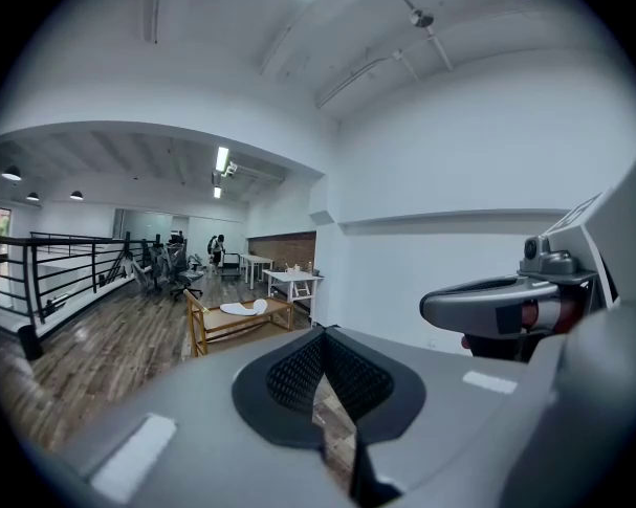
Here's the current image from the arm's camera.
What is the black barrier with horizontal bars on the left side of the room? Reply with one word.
Railing
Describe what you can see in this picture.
A wide fisheye view from my gripper shows a bright, white-walled indoor space with a wood-look floor, black railings, tables, office chairs and a person in the background, with another gripper-like device on the right.
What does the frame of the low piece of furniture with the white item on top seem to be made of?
It seems to be made of wood.
Distance of point 240,288 relative to the point at 238,309? Roughly is fine. Tell me briefly.
Estimated: 11 ft.
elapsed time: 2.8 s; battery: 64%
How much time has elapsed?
2.8 seconds
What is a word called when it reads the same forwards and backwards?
It is called a palindrome.
